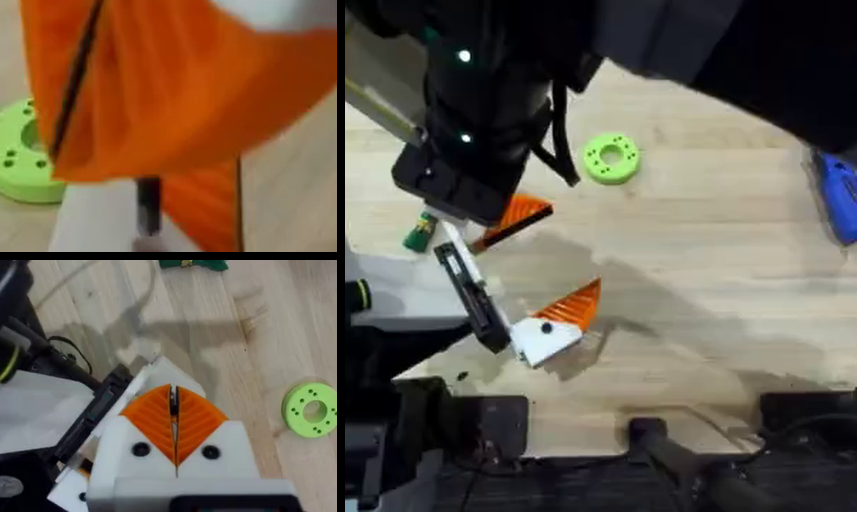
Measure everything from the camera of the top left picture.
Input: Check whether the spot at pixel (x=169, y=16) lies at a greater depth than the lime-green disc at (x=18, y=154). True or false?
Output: false
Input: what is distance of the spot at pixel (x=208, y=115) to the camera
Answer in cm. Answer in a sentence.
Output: The range from the camera to the spot at pixel (x=208, y=115) is 9.5 centimetres.
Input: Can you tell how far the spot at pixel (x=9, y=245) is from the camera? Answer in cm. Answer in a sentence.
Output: The depth of the spot at pixel (x=9, y=245) is 36.8 centimetres.
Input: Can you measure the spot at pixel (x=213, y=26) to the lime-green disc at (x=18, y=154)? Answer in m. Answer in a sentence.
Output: The distance of the spot at pixel (x=213, y=26) from the lime-green disc at (x=18, y=154) is about 0.319 metres.
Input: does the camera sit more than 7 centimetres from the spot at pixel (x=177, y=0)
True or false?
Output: true
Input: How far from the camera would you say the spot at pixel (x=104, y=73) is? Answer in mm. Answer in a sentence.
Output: In camera coordinates, the spot at pixel (x=104, y=73) has a depth of 117 millimetres.
